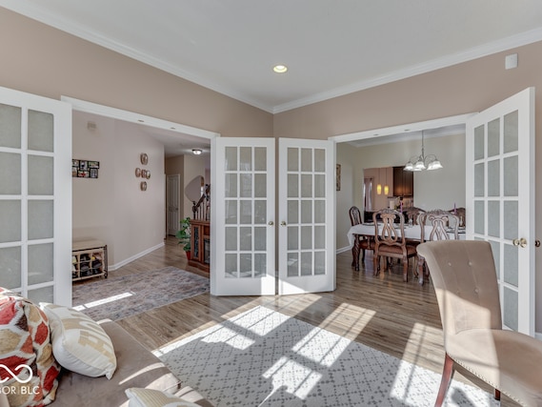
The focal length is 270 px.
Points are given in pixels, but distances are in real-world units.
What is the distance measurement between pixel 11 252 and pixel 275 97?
342 cm

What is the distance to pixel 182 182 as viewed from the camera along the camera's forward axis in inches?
334

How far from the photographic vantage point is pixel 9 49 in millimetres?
2102

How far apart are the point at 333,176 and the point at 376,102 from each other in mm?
1082

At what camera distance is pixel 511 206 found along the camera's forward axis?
7.31 feet

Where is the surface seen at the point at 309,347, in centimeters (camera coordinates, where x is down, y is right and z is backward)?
(124, 33, -236)

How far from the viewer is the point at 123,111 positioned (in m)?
2.73

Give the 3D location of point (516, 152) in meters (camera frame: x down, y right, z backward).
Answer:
(-0.41, 1.98, -2.17)

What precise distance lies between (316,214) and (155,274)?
2871mm

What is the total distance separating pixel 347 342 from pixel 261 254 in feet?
5.25

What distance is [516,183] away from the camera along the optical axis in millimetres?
2172

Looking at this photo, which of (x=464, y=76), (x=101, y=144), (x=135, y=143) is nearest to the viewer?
(x=464, y=76)

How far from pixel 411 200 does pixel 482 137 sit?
4453 mm

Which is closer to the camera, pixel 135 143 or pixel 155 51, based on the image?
pixel 155 51

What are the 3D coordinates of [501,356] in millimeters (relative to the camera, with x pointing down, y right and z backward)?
(778, 1177, -1377)

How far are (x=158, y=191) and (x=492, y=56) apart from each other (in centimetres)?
664

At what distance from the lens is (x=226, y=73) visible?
3.31m

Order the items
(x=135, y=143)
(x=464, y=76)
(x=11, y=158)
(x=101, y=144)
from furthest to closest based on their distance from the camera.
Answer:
(x=135, y=143) > (x=101, y=144) > (x=464, y=76) > (x=11, y=158)

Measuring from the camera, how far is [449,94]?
2903 mm

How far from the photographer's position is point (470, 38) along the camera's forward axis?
8.31 ft

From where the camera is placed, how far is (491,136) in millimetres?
2463

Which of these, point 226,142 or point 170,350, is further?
point 226,142

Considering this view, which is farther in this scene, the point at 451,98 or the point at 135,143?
the point at 135,143
